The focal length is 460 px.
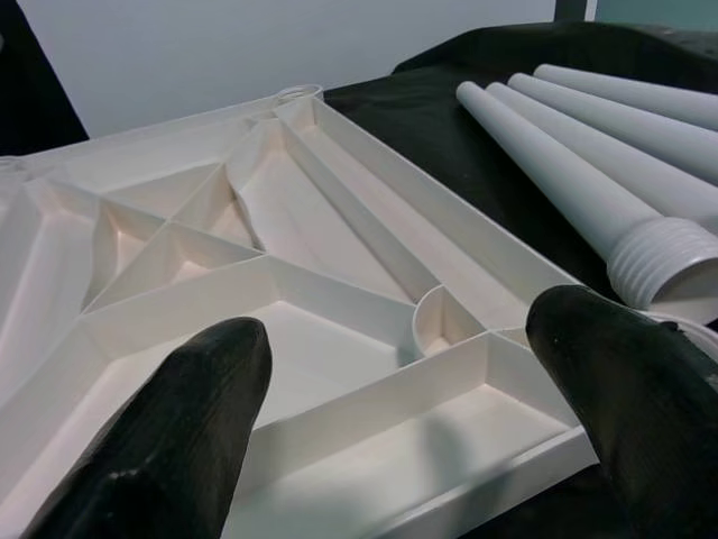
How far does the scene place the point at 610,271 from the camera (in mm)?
219

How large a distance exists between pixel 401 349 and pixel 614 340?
136 mm

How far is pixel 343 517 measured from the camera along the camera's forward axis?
0.151 metres

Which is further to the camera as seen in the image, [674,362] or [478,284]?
[478,284]

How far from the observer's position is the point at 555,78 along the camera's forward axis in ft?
1.424

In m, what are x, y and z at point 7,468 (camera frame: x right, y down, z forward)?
(-0.134, 0.075, 0.169)

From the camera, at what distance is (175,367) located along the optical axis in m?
0.072

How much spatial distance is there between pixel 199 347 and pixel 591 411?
71 millimetres

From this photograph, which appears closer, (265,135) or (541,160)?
(541,160)

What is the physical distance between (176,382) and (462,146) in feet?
1.207

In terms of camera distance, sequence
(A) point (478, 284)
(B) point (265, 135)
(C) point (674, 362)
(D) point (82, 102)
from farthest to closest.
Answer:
(D) point (82, 102), (B) point (265, 135), (A) point (478, 284), (C) point (674, 362)

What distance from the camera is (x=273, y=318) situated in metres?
0.236

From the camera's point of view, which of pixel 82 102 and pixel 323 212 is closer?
pixel 323 212

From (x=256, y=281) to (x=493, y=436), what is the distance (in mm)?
135

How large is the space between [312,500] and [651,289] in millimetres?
163

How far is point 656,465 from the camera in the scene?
65 mm

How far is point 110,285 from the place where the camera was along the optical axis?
8.91 inches

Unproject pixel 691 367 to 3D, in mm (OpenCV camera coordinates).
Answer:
(46, 14, 64)

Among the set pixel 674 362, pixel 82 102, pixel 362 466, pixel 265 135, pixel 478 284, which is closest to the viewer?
pixel 674 362

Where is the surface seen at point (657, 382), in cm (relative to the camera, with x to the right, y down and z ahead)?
(4.2, 1.6, 6.5)

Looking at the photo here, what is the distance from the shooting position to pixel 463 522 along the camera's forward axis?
13.8 centimetres

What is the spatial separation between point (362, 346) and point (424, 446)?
58 millimetres

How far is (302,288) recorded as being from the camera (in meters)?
0.228
